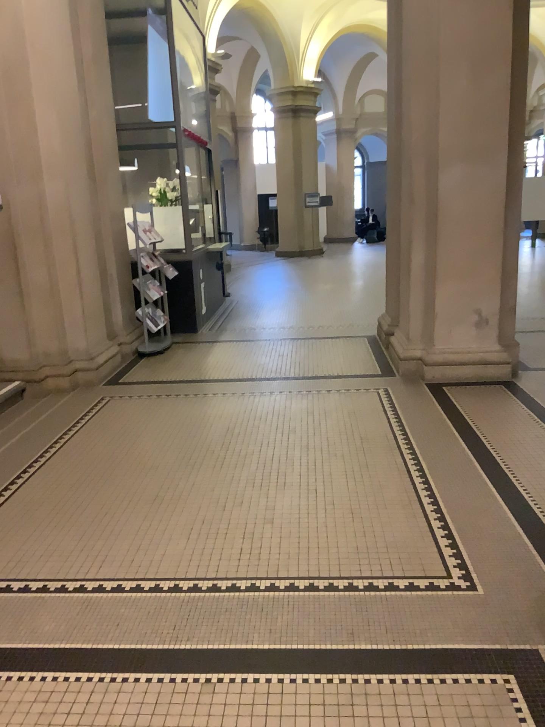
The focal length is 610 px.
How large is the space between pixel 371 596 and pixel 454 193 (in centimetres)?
354

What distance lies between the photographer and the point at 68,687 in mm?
1972

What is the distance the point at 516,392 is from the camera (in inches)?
184

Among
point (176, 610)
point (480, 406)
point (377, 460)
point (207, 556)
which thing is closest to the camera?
point (176, 610)

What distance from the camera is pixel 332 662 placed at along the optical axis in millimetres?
2033

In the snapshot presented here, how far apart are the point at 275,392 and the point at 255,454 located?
1234 mm

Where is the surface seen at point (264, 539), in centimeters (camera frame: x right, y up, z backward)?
(-3, -85, -279)

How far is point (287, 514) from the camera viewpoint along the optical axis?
301 cm

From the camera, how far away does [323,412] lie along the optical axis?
4449 millimetres

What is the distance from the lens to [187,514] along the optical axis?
3051 millimetres

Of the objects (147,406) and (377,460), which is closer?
(377,460)

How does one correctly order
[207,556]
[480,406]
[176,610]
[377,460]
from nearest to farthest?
[176,610], [207,556], [377,460], [480,406]

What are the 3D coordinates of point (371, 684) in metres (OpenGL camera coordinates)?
(0.32, -1.04, -1.92)

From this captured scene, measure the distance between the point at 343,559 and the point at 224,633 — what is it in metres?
0.65

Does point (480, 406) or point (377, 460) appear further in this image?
point (480, 406)

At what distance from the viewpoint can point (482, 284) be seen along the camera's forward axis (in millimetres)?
4914

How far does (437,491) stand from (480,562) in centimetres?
64

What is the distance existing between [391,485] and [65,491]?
5.90ft

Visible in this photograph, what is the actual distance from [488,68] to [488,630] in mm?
4034

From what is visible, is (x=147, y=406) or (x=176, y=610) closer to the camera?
(x=176, y=610)

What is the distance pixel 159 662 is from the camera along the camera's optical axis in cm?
207

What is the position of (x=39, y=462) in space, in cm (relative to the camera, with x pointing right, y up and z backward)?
(-144, -67, -377)

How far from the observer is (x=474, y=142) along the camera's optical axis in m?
4.73
